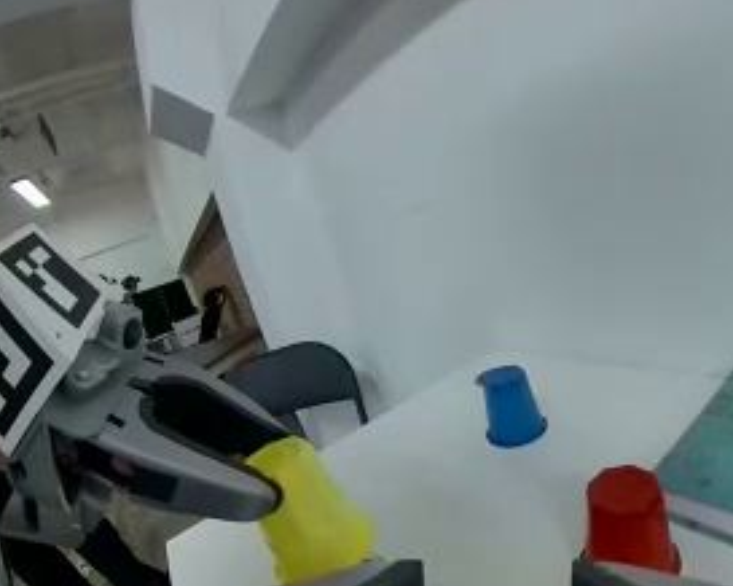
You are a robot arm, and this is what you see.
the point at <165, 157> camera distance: 121.3 inches
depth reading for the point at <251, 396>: 46.3 inches
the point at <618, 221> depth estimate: 17.4 inches
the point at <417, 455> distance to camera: 18.4 inches
